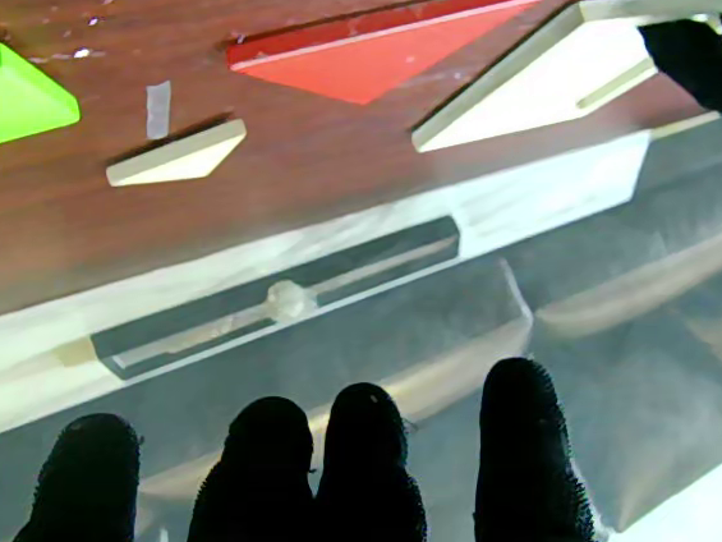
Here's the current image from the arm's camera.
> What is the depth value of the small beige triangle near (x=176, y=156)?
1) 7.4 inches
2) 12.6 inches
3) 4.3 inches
2)
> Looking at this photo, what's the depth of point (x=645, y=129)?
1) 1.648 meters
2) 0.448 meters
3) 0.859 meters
3)
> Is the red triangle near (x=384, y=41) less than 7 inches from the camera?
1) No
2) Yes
1)
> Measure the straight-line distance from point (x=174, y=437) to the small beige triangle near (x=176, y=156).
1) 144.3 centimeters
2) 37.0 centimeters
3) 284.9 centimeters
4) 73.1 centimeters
2)
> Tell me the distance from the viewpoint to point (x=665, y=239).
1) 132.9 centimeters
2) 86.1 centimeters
2)
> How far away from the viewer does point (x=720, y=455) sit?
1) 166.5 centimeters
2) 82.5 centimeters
2)
